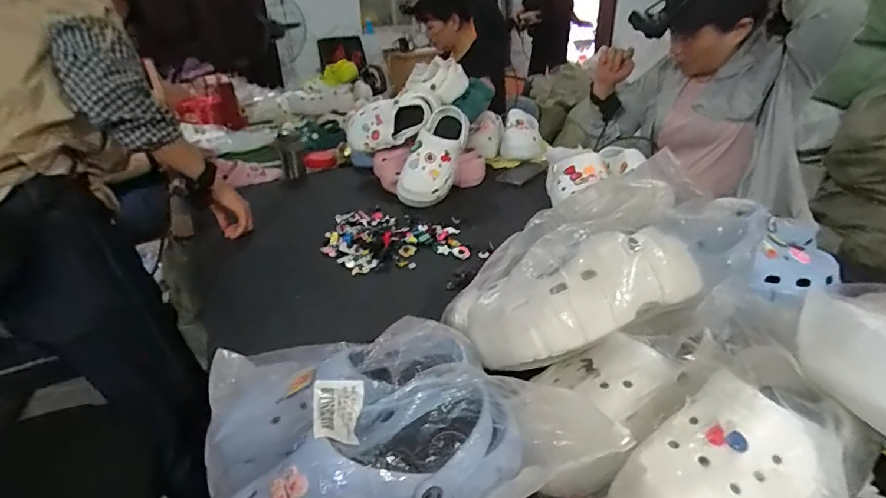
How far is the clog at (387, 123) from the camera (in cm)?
118.9
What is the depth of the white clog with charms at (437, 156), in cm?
108.0
